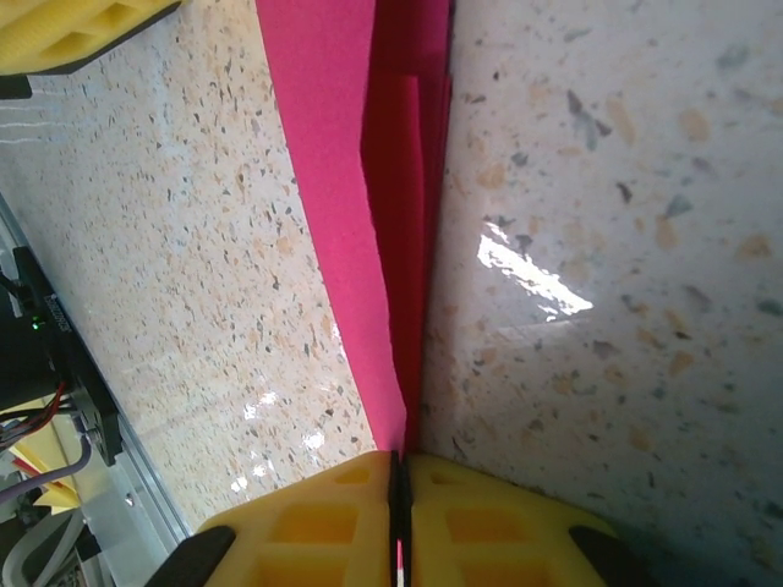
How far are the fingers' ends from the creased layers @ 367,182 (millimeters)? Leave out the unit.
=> 56
